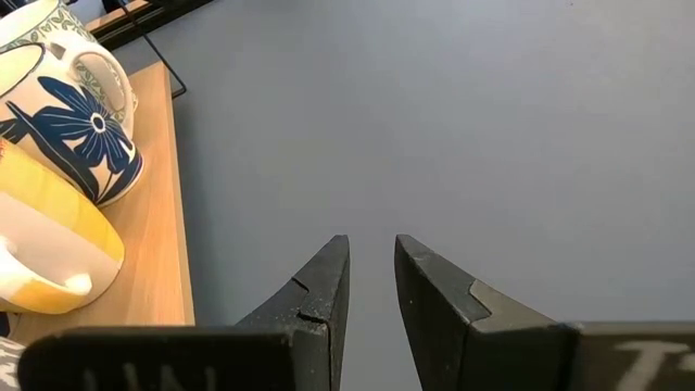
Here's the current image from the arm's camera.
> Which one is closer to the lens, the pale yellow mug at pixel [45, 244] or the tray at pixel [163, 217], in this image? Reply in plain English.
Pretty sure it's the pale yellow mug.
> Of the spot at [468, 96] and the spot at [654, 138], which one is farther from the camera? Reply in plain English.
The spot at [468, 96] is farther.
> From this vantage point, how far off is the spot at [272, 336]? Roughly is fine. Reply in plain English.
Estimated at 3 cm.
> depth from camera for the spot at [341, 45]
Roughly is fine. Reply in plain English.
That's 43 cm.
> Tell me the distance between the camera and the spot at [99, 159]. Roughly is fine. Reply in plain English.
Close to 26 cm.
